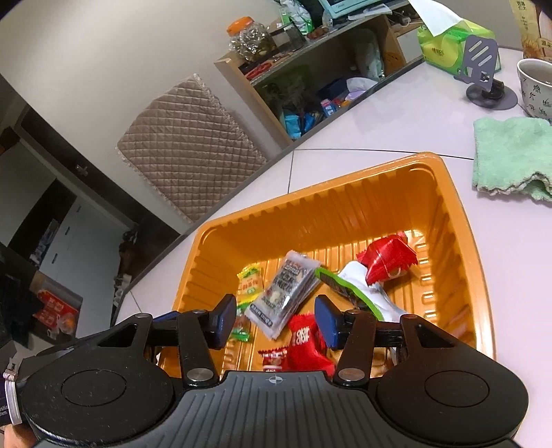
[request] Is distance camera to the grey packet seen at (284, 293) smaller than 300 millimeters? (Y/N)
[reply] Y.
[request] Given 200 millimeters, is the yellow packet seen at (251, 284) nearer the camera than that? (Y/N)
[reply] N.
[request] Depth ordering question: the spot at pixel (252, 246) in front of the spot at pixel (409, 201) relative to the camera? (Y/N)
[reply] N.
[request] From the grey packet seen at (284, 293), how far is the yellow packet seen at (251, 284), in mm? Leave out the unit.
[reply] 59
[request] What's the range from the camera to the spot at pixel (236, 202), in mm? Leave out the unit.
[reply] 428
